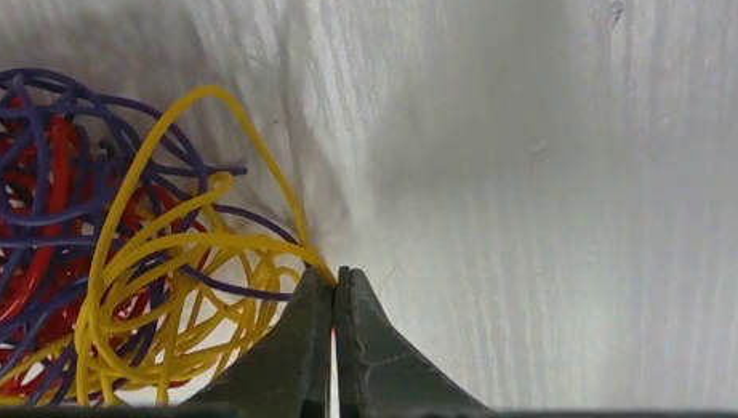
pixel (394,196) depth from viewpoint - 16.8 centimetres
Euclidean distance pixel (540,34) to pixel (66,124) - 10.0 centimetres
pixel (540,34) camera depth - 14.1 centimetres
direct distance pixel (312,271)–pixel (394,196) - 3.8 centimetres
